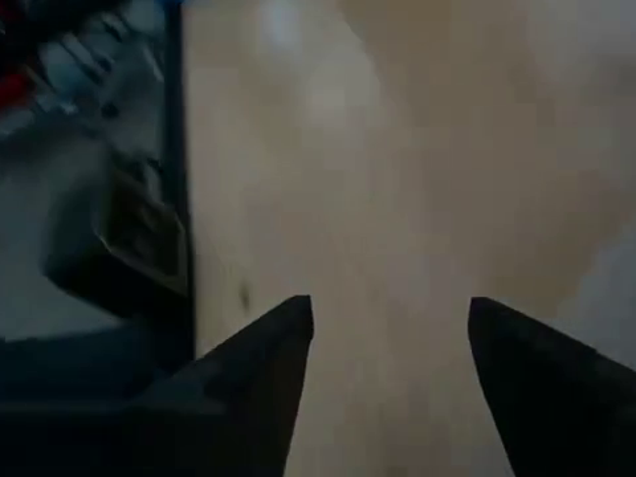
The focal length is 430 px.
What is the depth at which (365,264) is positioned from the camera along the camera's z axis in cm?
15.5

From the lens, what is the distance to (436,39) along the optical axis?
218 millimetres

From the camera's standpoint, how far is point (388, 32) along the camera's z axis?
0.24 m

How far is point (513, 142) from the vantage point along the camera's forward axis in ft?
0.52

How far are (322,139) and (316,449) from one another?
0.14 m

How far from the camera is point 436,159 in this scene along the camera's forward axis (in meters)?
0.17

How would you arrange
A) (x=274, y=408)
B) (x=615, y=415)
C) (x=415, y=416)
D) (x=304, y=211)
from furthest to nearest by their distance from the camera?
(x=304, y=211) → (x=415, y=416) → (x=274, y=408) → (x=615, y=415)

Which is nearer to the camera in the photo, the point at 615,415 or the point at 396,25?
the point at 615,415

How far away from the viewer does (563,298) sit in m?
0.12

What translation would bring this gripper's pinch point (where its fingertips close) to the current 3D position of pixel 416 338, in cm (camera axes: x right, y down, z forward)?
(1.3, 1.2, 2.2)

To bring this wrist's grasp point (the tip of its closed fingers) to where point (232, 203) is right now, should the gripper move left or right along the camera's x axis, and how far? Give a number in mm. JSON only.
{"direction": "left", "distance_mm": 58}

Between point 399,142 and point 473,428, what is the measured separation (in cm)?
11.9

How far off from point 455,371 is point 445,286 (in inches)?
1.10

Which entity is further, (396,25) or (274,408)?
(396,25)

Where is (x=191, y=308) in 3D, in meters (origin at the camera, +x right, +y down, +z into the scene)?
(-0.052, 0.029, 0.180)

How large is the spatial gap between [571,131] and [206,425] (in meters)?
0.16

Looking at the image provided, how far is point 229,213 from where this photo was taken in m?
0.20

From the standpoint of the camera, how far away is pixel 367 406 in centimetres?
12.4

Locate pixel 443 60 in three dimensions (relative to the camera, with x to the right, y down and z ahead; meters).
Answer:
(0.061, -0.087, 0.206)

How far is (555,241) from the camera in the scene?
129mm

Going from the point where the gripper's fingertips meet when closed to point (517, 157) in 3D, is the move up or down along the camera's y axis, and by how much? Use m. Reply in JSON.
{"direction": "up", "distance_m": 0.049}

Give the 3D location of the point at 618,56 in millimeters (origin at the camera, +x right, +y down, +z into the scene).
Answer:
(119, -73, 162)

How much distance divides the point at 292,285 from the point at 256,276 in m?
0.02

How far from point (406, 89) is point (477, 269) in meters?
0.11

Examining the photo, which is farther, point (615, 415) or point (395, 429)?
point (395, 429)

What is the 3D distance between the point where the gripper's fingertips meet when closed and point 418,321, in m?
0.03

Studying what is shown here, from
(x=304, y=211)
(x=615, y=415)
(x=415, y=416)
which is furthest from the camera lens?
(x=304, y=211)
